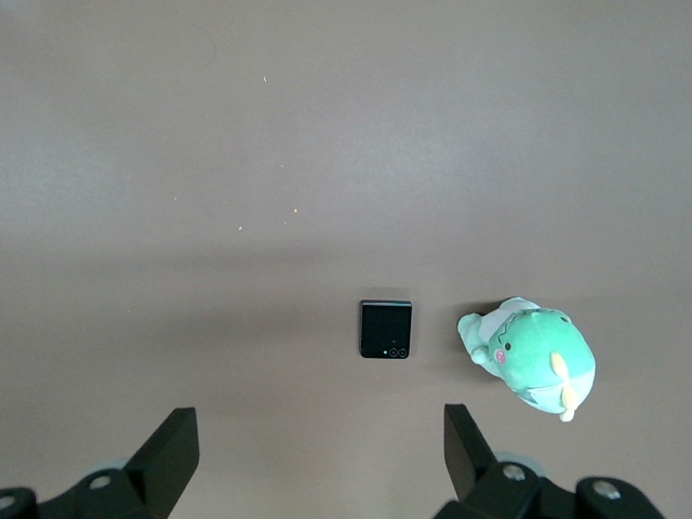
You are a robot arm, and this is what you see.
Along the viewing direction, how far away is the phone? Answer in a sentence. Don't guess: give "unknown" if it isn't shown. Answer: The camera's distance to the phone comes out to 594 millimetres.
